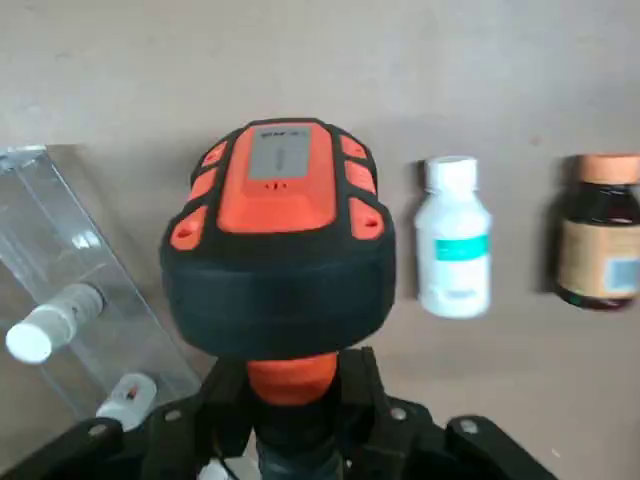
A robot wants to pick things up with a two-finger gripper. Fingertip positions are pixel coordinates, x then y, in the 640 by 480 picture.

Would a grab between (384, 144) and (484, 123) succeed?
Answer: No

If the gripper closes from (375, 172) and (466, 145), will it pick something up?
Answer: No

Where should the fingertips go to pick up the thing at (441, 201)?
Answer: [[398, 242], [492, 226]]

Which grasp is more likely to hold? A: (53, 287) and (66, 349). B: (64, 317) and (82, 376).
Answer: A

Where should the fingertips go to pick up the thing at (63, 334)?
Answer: [[31, 291], [89, 345]]

